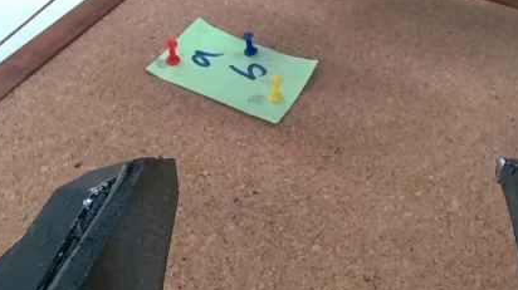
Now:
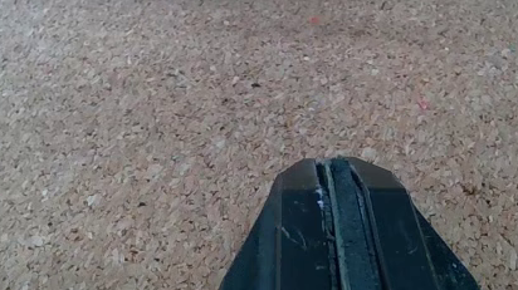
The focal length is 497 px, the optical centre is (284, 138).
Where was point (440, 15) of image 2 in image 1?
[369, 165]
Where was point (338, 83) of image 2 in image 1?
[304, 200]
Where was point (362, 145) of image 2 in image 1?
[313, 242]
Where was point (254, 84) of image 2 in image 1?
[254, 192]
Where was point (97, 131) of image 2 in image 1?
hidden
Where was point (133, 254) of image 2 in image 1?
[179, 289]
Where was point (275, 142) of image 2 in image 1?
[264, 232]
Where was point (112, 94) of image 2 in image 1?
hidden
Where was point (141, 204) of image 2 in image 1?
[184, 259]
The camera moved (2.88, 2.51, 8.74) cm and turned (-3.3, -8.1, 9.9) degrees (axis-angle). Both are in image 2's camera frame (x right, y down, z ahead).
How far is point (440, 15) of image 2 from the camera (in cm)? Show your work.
In image 1: (369, 165)
Lens distortion: small
Without the rotation = (369, 165) rotated by (3.3, 8.1, -9.9) degrees = (444, 115)
Disparity in y = 115 − 15 = 100 px
Pixels from centre = 115 − 138 = -23 px
Depth = (focal length × move down − pixels from centre × move ahead) ÷ disparity = (497 × 2.51 − (-23) × 8.74) ÷ 100 = (1247.47 − (-201.02)) ÷ 100 = 1448.49 ÷ 100 = 14.5 cm
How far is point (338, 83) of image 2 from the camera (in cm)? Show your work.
In image 1: (304, 200)
Lens distortion: small
Without the rotation = (304, 200) rotated by (3.3, 8.1, -9.9) degrees = (383, 161)
Disparity in y = 161 − 83 = 78 px
Pixels from centre = 161 − 138 = 23 px
Depth = (focal length × move down − pixels from centre × move ahead) ÷ disparity = (497 × 2.51 − 23 × 8.74) ÷ 78 = (1247.47 − 201.02) ÷ 78 = 1046.45 ÷ 78 = 13.4 cm
